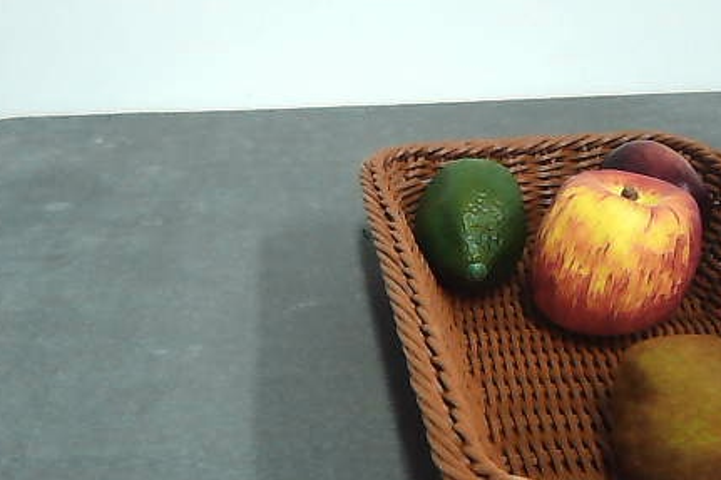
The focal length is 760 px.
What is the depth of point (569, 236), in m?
0.324
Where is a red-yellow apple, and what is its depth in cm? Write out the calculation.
Position in the image: (616, 250)
Edges: (600, 333), (632, 172)
Size in pixels = √((632 − 600)² + (333 − 172)²) = 164 px
Physical size ≈ 7.4 cm
Distance = focal length × physical size / size in pixels = 760 × 7.4 / 164 = 34.3 cm
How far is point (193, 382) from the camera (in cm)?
34.7
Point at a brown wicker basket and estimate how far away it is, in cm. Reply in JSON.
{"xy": [512, 388], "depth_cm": 32.4}
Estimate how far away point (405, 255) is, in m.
0.318
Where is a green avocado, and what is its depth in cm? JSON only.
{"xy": [470, 224], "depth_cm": 36.0}
